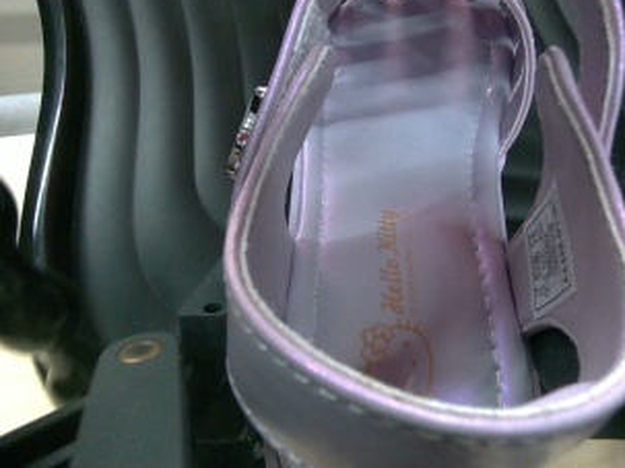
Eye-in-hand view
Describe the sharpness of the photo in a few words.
Slightly soft and blurry
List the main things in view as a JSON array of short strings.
["shiny lilac sandal", "dark ridged surface", "dark gripper parts"]
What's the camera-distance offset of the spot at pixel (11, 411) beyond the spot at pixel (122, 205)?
About 8.2 centimeters
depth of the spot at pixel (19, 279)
About 8.8 centimeters
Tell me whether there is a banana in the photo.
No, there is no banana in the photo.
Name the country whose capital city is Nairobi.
Kenya
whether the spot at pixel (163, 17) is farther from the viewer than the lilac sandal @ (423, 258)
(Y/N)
Y
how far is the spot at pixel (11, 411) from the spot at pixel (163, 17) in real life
About 20.3 centimeters
